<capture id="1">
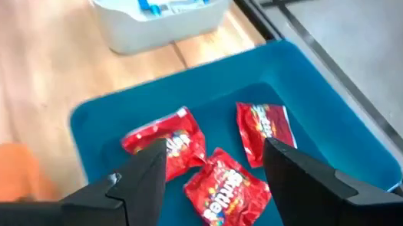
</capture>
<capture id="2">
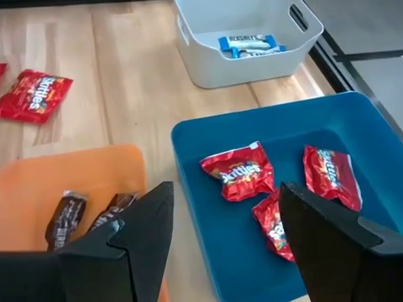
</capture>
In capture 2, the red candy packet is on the right.
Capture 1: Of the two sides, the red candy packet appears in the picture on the right.
